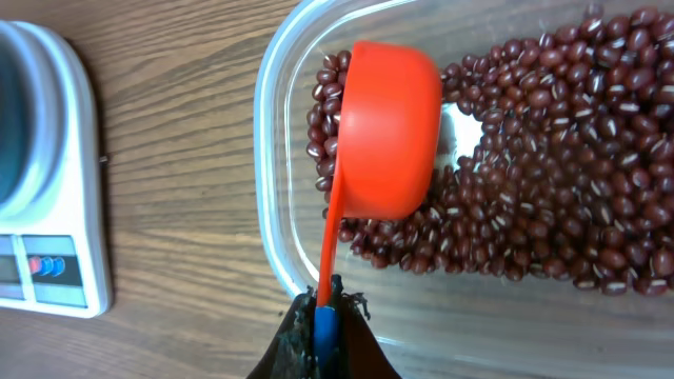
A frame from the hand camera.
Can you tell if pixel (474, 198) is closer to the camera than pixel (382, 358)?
No
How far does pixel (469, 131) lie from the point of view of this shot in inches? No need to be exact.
Approximately 6 inches
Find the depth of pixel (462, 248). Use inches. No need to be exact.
Approximately 5 inches
